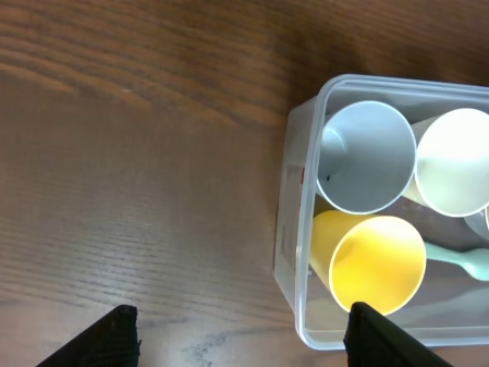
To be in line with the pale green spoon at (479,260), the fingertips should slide 10.0 in right.
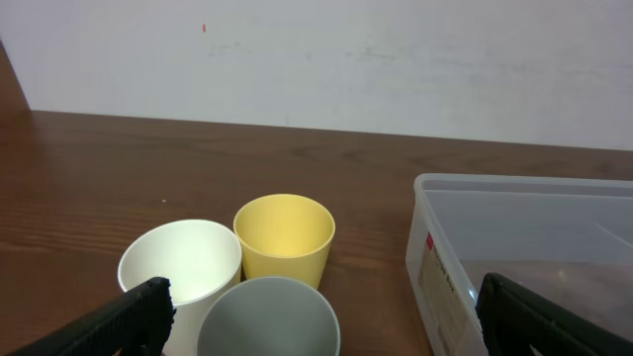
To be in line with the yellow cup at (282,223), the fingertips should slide 1.3 in left.
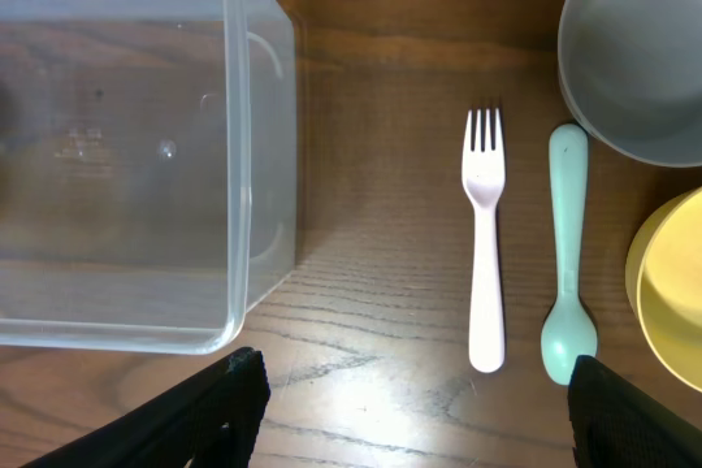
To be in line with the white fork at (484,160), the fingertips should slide 1.7 in right.
